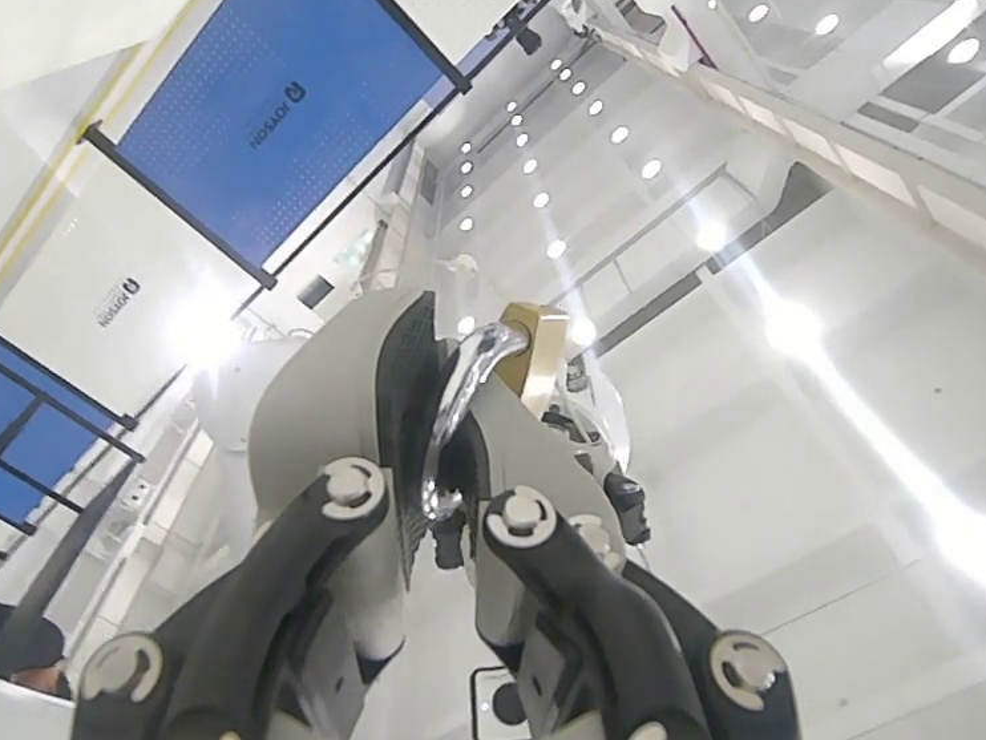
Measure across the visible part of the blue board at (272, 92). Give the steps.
Real size ~ 97.9 cm
Edges: (202, 30), (355, 164)
Size in pixels = sqrt((355 - 202)**2 + (164 - 30)**2) = 203 px
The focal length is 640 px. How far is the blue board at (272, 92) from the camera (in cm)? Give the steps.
Depth = focal length * real size / size in pixels = 640 * 97.9 / 203 = 308.7 cm
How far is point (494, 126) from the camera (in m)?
11.92
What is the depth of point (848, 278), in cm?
820.9
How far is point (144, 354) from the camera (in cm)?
439.7
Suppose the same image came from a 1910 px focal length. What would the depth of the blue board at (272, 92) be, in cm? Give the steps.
Depth = focal length * real size / size in pixels = 1910 * 97.9 / 203 = 921.1 cm
